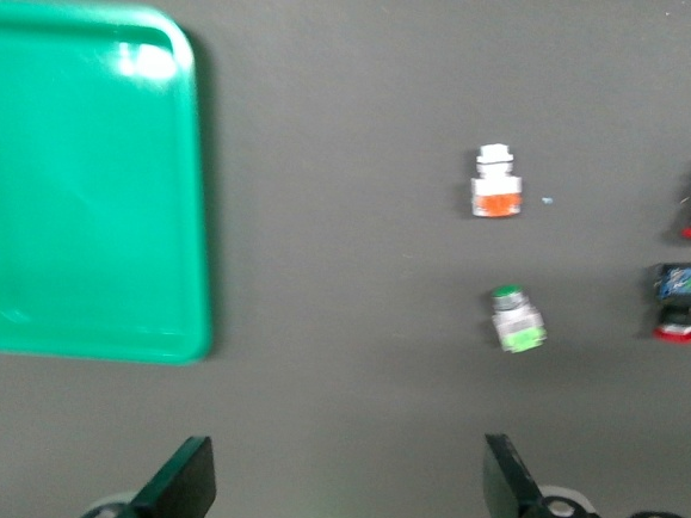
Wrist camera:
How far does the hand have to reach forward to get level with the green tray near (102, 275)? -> About 0.329 m
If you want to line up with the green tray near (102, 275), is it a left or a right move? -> Left
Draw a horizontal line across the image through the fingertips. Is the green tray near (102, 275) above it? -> Yes
